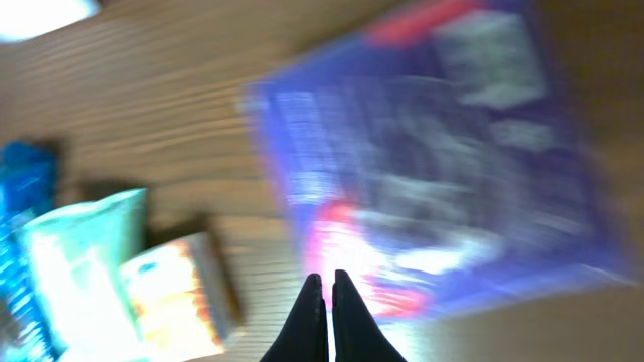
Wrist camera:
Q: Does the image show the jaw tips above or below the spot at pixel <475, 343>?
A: The jaw tips appear above the spot at pixel <475, 343> in the image.
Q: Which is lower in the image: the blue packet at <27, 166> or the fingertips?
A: In the image, the fingertips appear lower than the blue packet at <27, 166>.
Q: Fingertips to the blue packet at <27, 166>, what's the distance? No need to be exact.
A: Something like 0.27 m.
